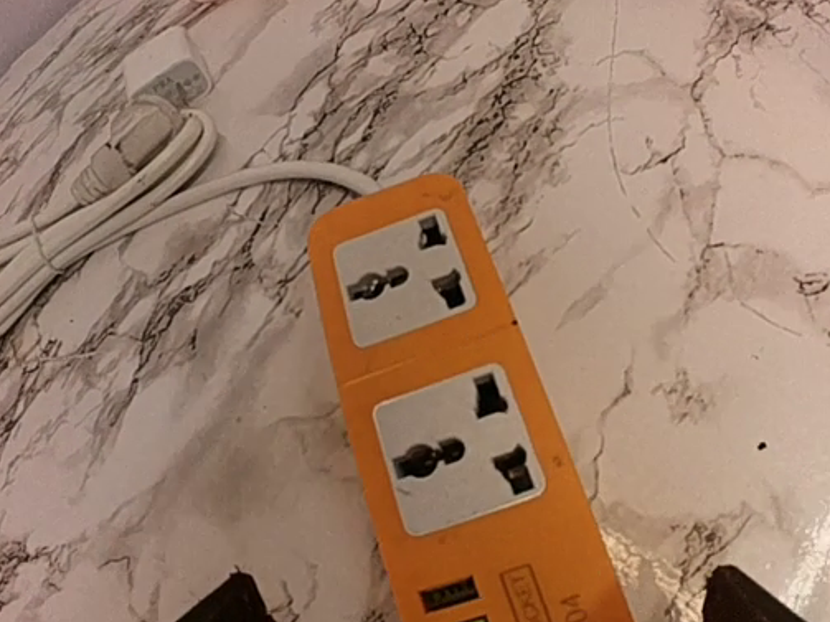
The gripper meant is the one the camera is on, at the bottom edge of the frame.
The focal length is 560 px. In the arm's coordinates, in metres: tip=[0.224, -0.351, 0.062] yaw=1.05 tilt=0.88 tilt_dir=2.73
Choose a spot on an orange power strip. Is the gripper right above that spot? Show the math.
Orange power strip: at (510, 603)
Going straight down, the gripper lands at: (496, 601)
Offset right in the picture ~ 0.002 m
Offset up in the picture ~ 0.000 m
Picture right, in the arm's axes = (cos(yaw), sin(yaw)) = (cos(1.05), sin(1.05)) = (0.498, 0.867)
Picture up, in the arm's axes = (-sin(yaw), cos(yaw)) = (-0.867, 0.498)
Move = offset right * picture right + offset up * picture up = 0.002 * (0.498, 0.867) + 0.000 * (-0.867, 0.498) = (0.001, 0.002) m
Goal = tip + move = (0.224, -0.351) + (0.001, 0.002) = (0.225, -0.349) m
Length of the move = sqrt(0.001**2 + 0.002**2) = 0.002 m
Lined up (within 0.02 m)? 0.002 < 0.02, so yes
